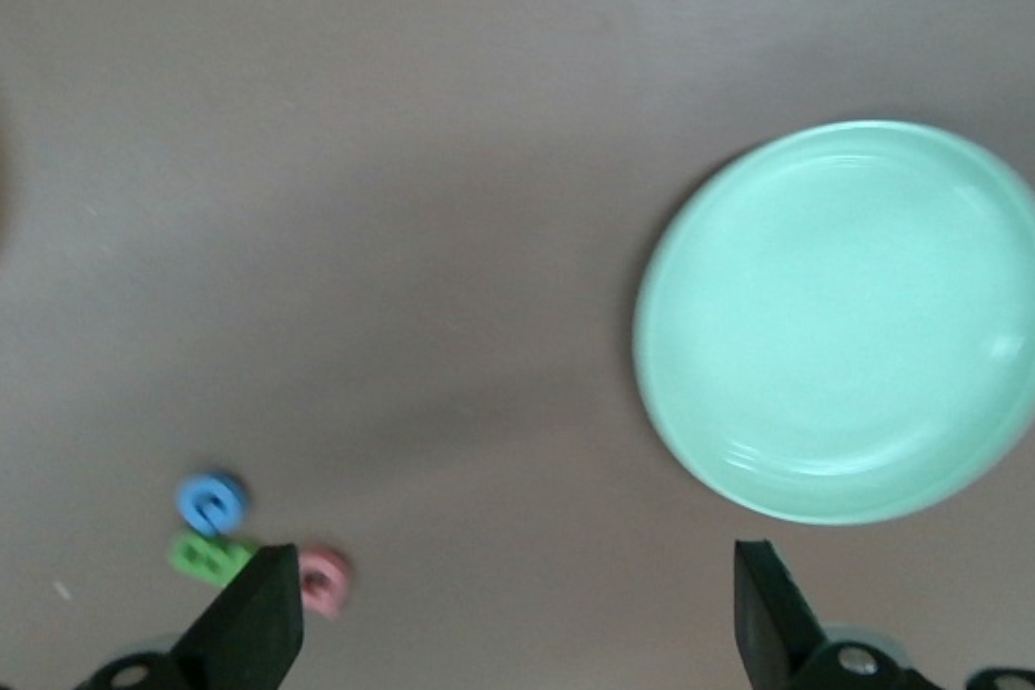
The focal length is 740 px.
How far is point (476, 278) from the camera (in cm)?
36.3
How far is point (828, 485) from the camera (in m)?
0.375
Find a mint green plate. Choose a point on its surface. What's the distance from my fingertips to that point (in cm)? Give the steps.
Where the fingertips would meet: at (517, 555), depth ≈ 16.4 cm
Mint green plate: at (851, 327), depth ≈ 36.5 cm
Ahead = object depth - fingertip depth = 36.5 - 16.4 = 20.1 cm
Right of the fingertips ≈ 15.3 cm
Down from the fingertips ≈ -4.0 cm
Distance = √(ahead² + right² + down²) = √(20.1² + 15.3² + (-4.0)²) = 25.6 cm
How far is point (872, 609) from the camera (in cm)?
41.0
